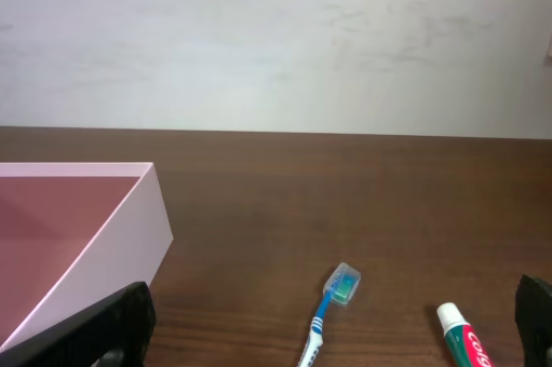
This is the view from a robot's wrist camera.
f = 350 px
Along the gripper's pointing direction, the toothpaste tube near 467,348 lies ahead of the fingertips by 101 millimeters.
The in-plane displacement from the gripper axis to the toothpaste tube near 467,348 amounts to 103 millimeters right and 144 millimeters down.
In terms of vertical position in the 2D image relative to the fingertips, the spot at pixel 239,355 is further down.
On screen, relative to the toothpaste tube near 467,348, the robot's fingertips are higher.
